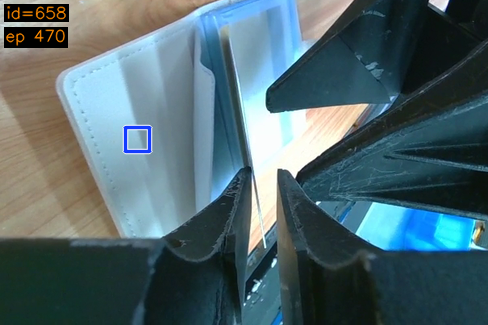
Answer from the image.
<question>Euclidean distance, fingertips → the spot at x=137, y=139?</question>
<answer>Roughly 54 millimetres</answer>
